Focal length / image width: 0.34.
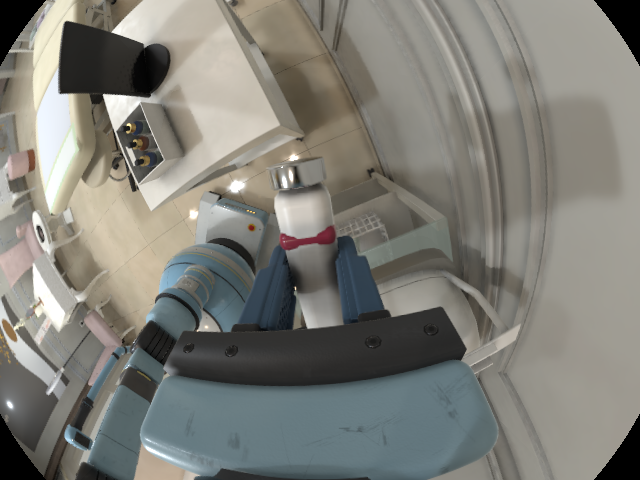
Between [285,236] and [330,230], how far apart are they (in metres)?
0.025

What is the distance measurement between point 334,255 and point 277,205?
0.144 ft

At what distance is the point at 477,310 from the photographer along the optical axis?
53.9 cm

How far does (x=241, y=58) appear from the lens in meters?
0.314

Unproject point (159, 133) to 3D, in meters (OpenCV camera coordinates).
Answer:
(-0.324, -0.215, 0.323)

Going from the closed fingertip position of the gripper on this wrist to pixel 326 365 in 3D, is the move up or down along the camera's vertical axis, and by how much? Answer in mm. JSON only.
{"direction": "down", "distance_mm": 21}

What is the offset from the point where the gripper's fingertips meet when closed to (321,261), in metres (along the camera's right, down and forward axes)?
(0.004, 0.000, -0.028)

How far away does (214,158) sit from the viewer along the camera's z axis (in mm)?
405

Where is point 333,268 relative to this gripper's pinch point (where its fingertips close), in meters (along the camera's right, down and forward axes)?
(0.011, 0.005, -0.023)

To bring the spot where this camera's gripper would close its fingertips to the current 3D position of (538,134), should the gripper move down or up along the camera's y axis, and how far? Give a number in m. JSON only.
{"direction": "up", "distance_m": 0.142}

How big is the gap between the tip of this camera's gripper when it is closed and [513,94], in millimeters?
326

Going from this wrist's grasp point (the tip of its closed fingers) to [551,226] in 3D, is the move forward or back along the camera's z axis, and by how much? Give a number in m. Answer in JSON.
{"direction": "forward", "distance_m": 0.032}

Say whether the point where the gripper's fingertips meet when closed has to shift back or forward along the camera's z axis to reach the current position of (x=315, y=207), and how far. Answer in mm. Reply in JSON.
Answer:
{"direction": "back", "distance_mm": 41}

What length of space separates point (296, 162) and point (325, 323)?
0.108 m

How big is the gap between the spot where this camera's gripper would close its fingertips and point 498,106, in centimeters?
33.7

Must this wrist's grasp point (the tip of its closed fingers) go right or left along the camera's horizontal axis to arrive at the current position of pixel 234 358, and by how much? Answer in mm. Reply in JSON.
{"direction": "left", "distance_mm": 23}

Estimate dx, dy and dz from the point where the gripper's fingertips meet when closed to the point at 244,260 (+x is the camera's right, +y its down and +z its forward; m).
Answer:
(-0.386, 0.093, 0.929)

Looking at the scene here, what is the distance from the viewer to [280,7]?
76.4 cm

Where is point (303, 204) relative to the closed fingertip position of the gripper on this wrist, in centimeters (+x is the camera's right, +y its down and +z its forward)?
(-0.5, -3.1, -4.2)

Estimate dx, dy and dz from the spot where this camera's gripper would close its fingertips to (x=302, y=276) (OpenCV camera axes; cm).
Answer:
(-0.7, 0.9, -2.3)
